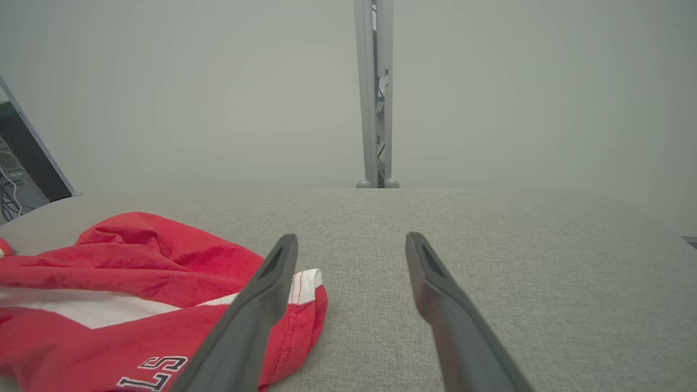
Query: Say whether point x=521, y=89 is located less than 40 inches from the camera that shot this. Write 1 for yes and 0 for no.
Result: 1
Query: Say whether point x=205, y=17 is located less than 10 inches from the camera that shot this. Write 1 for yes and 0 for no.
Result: 0
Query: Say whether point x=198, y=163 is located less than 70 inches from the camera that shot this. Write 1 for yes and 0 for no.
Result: 1
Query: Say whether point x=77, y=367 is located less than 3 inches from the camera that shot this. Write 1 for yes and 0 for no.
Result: 0
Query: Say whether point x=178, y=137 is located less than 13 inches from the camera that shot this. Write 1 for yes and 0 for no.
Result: 0
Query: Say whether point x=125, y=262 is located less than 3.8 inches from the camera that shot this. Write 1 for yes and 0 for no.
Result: 0
